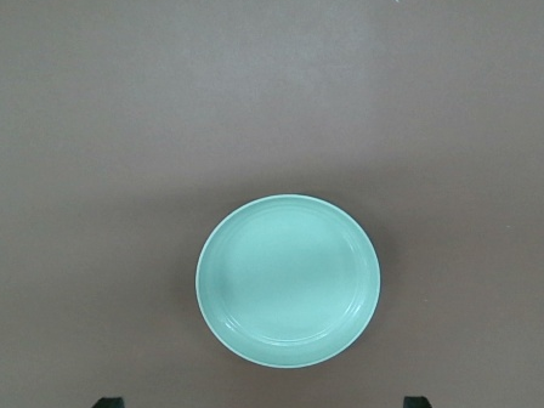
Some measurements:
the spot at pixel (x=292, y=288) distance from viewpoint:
52.4 centimeters.
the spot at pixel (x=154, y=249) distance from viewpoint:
52.3 centimeters.
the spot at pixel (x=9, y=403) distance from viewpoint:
55.8 centimeters.
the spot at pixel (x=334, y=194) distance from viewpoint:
51.1 centimeters.
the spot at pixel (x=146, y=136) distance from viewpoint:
50.0 centimeters.
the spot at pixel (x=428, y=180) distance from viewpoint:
50.8 centimeters.
